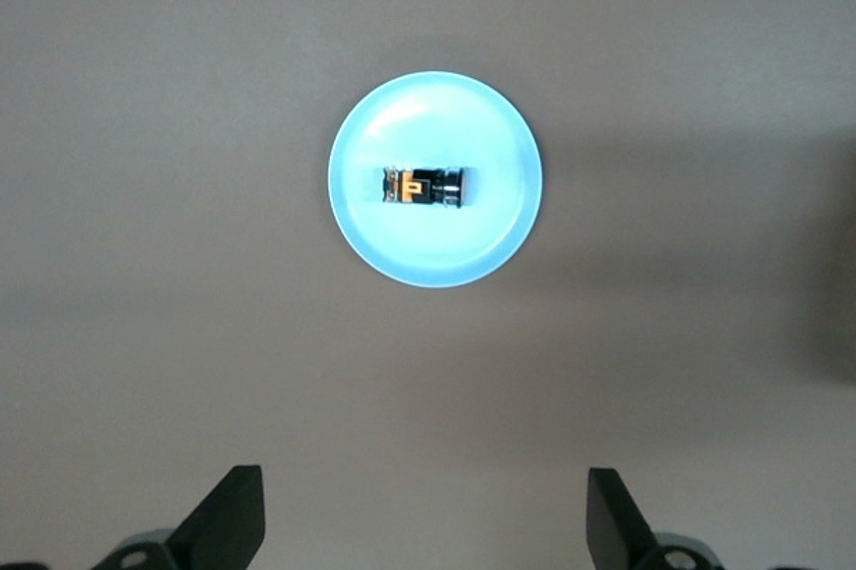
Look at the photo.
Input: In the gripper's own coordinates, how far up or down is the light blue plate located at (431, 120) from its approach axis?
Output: You'd move 18.1 cm up.
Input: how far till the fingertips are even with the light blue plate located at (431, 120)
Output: About 32.8 cm along the axis.
